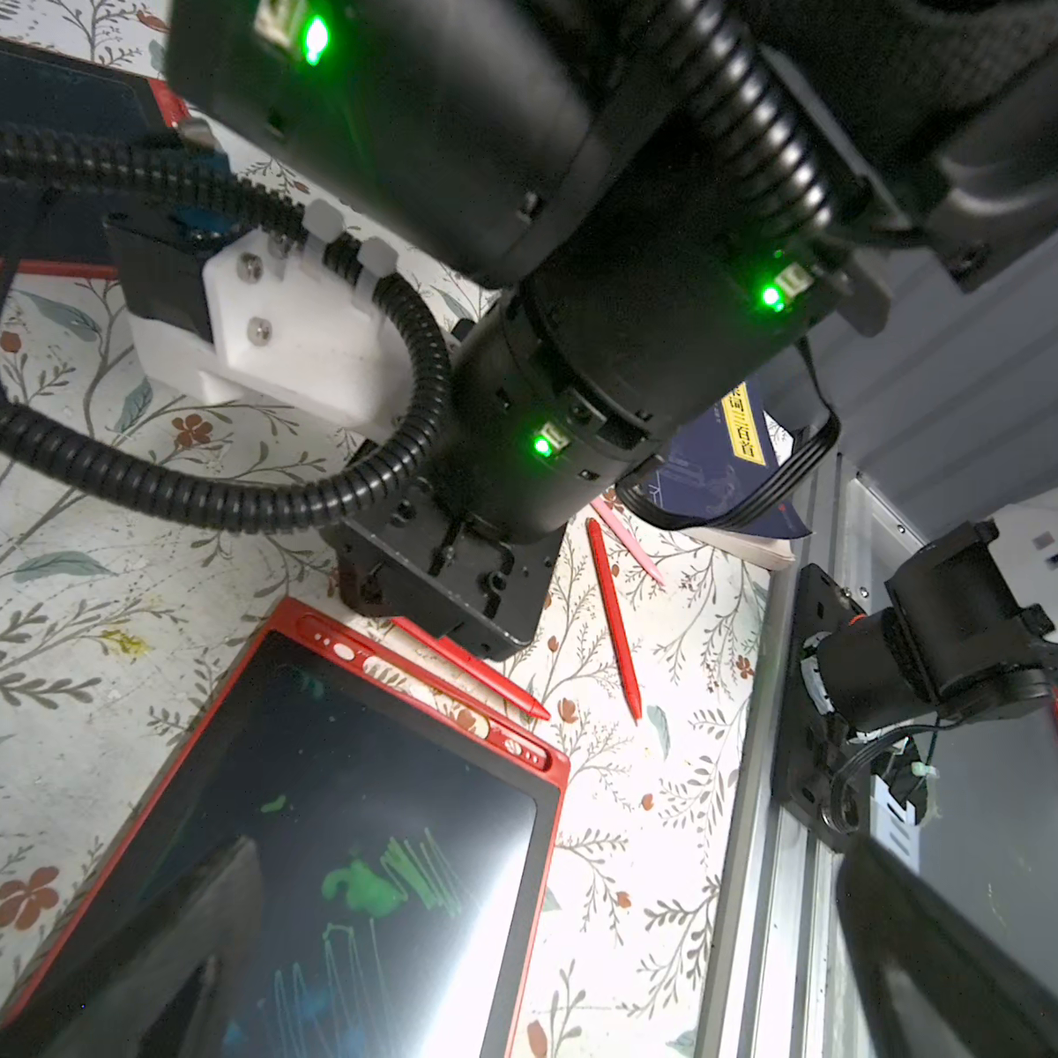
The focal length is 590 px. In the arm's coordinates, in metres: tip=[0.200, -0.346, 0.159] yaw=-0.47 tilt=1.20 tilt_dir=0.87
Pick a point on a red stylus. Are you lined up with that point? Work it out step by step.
Red stylus: at (594, 531)
Where the gripper would land if lowered vertically: (324, 945)
Offset right in the picture ~ 0.115 m
Offset up in the picture ~ 0.201 m
Picture right, in the arm's axes = (cos(yaw), sin(yaw)) = (cos(-0.47), sin(-0.47)) = (0.892, -0.453)
Picture up, in the arm's axes = (-sin(yaw), cos(yaw)) = (0.453, 0.892)
Move = offset right * picture right + offset up * picture up = 0.115 * (0.892, -0.453) + 0.201 * (0.453, 0.892) = (0.194, 0.127) m
Goal = tip + move = (0.200, -0.346) + (0.194, 0.127) = (0.394, -0.219) m
Length of the move = sqrt(0.194**2 + 0.127**2) = 0.232 m
Lined up (within 0.02 m)? 0.232 >= 0.02, so no
